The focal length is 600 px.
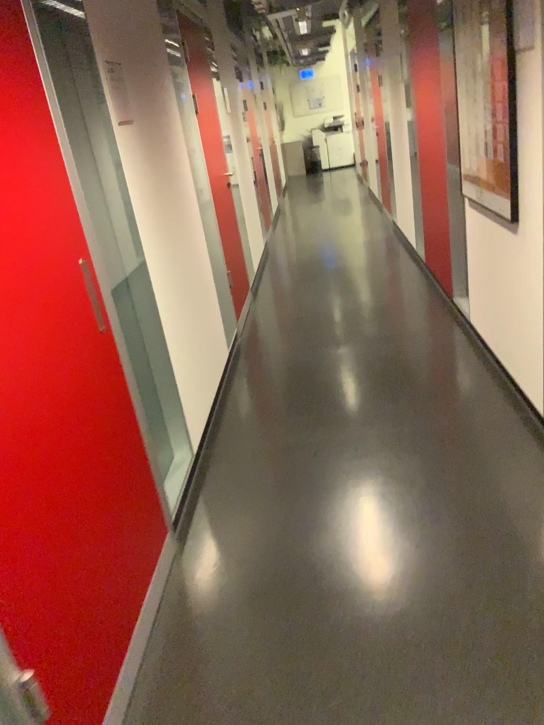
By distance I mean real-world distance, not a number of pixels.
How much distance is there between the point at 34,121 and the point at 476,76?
2017 mm

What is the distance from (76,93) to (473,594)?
2031 millimetres

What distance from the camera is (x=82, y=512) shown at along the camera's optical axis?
155 cm

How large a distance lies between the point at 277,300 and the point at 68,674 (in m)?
3.83

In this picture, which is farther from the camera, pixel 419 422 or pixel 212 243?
pixel 212 243

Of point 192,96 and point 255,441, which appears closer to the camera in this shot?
point 255,441

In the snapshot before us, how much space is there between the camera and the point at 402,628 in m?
1.75

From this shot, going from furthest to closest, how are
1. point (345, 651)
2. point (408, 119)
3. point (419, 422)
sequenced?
point (408, 119), point (419, 422), point (345, 651)

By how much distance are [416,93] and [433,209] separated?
0.83m

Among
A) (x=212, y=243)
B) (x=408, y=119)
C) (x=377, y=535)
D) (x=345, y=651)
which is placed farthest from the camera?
(x=408, y=119)

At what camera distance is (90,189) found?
7.06 feet

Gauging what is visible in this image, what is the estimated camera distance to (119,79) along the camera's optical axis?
7.67 ft

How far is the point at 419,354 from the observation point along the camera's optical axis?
3.58 meters

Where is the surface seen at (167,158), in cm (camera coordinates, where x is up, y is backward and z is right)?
(92, -283, -49)

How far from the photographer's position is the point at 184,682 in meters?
1.70

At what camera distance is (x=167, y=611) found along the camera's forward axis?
1.97m

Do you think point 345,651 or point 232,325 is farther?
point 232,325

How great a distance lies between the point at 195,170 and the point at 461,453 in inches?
88.9

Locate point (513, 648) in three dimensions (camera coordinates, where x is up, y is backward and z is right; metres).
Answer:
(-0.80, -1.64, 0.66)

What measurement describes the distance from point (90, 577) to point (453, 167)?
2.96 metres

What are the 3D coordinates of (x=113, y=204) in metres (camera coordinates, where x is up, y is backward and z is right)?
(0.57, -2.27, -0.59)

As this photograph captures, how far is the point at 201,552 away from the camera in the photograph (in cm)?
221

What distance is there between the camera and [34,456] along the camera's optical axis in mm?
1354
